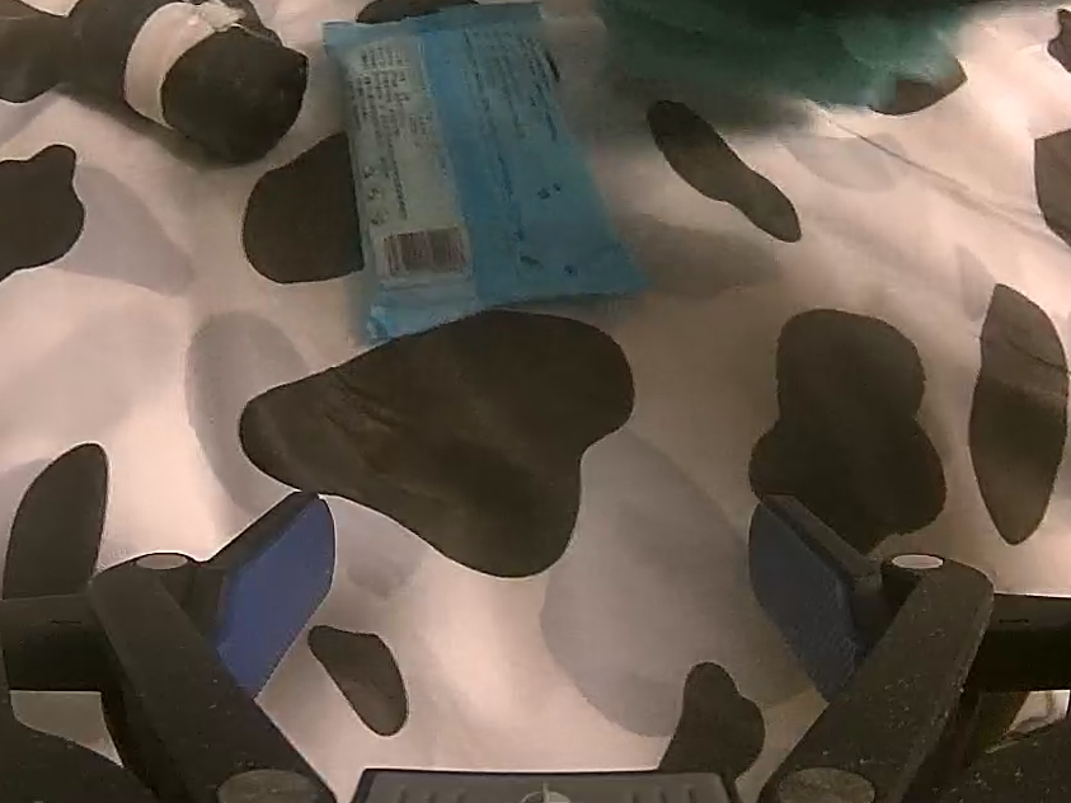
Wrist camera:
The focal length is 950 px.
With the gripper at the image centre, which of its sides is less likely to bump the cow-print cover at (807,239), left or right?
left
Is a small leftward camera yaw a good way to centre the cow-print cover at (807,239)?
no
